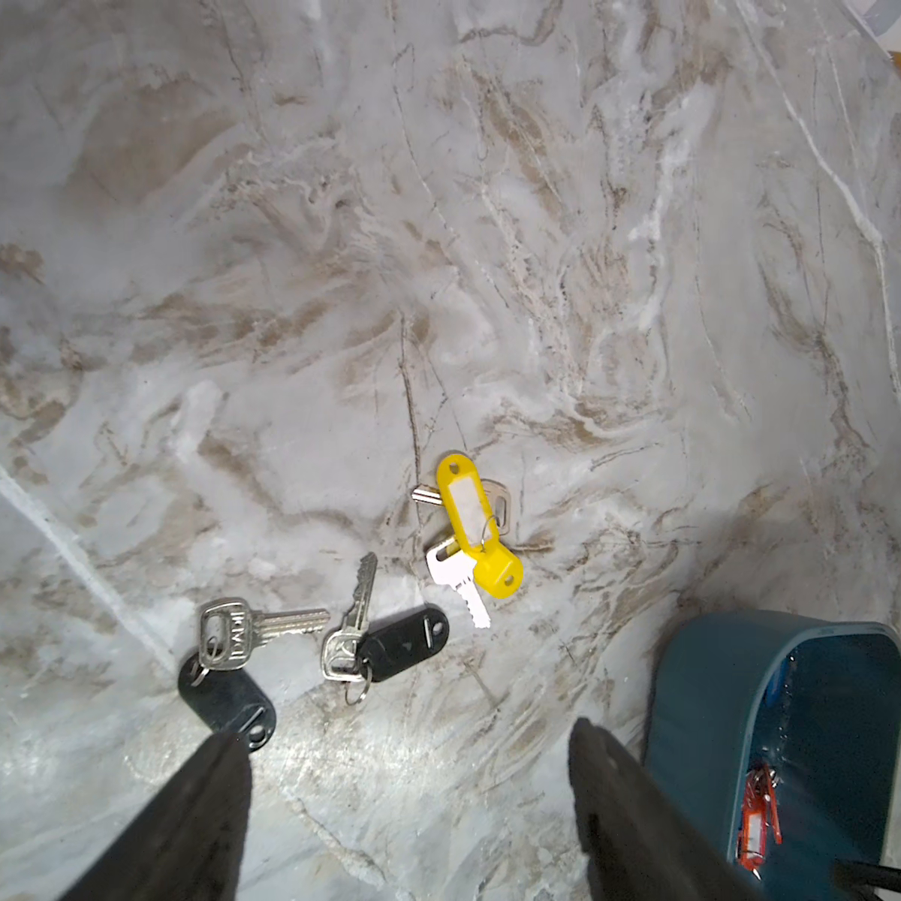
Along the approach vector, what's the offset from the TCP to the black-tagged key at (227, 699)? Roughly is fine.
Approx. 3 inches.
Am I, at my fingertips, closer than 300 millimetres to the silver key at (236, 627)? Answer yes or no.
Yes.
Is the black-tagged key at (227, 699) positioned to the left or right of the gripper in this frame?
Left.
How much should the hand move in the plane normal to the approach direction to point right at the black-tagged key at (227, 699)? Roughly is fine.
3 inches to the left, then 3 inches down.
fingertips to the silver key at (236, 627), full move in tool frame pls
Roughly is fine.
3 inches to the left, then 2 inches down, then 4 inches forward.
